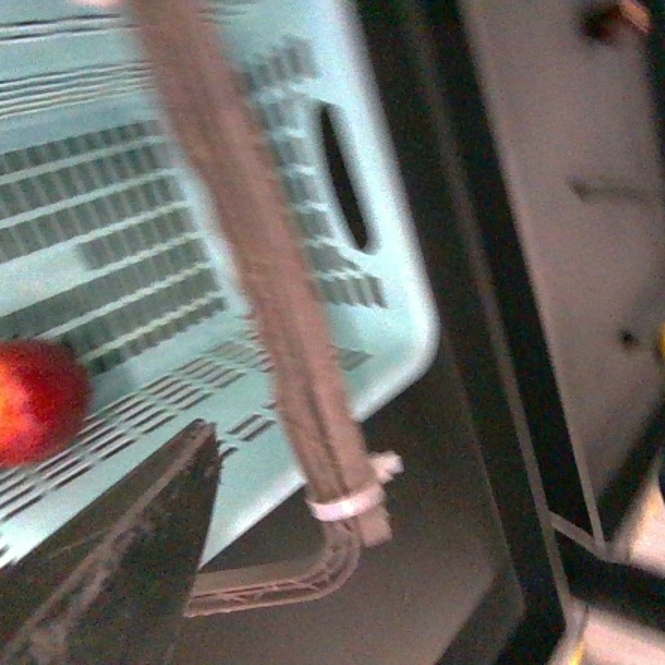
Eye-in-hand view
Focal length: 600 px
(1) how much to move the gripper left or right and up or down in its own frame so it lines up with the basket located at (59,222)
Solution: Aligning the claw with the basket located at (59,222) in gripper coordinates takes 24.1cm to the left and 8.9cm down.
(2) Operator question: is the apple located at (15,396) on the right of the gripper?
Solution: no
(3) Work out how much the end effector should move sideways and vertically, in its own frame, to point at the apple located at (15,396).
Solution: The sideways and vertical offset from the gripper's axis to the apple located at (15,396) is 23.5cm to the left and 15.8cm down.
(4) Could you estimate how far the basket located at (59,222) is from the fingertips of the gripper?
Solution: The fingertips are 41.5cm from the basket located at (59,222).
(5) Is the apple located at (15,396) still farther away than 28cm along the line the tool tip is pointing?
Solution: no
